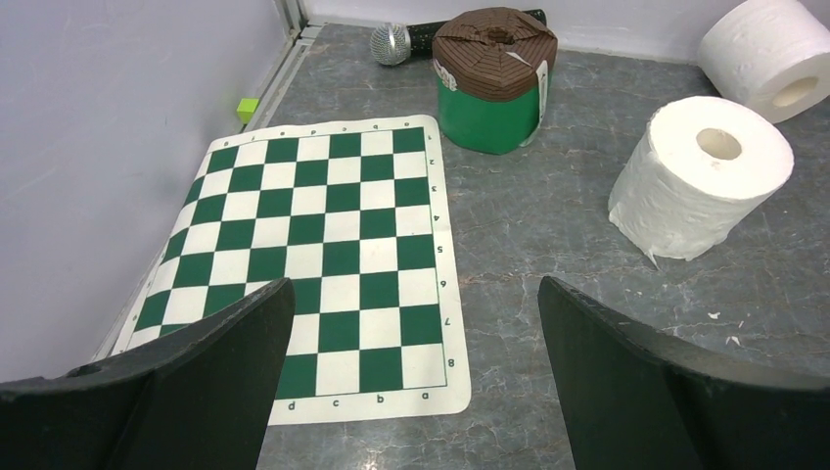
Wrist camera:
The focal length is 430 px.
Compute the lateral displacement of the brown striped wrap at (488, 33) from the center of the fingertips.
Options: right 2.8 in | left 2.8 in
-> right 2.8 in
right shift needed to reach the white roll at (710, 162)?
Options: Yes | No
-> Yes
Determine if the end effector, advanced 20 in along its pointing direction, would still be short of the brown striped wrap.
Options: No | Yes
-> No
